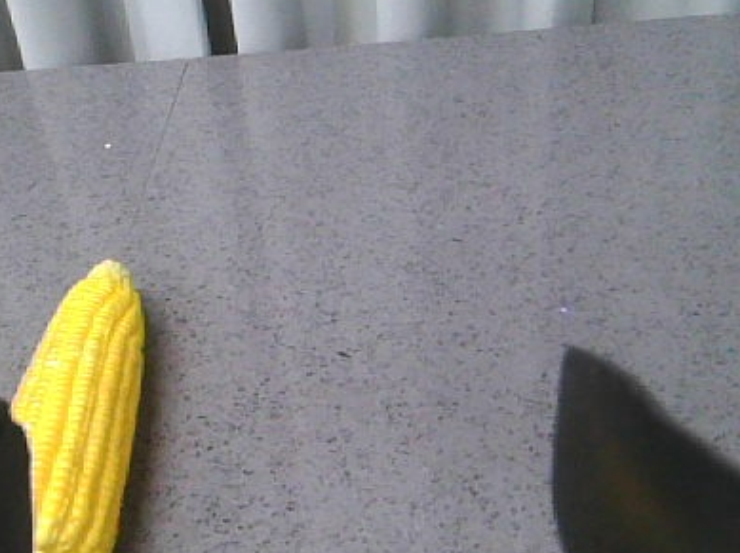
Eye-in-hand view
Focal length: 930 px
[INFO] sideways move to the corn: left by 3 inches
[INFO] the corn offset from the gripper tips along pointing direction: 8 inches
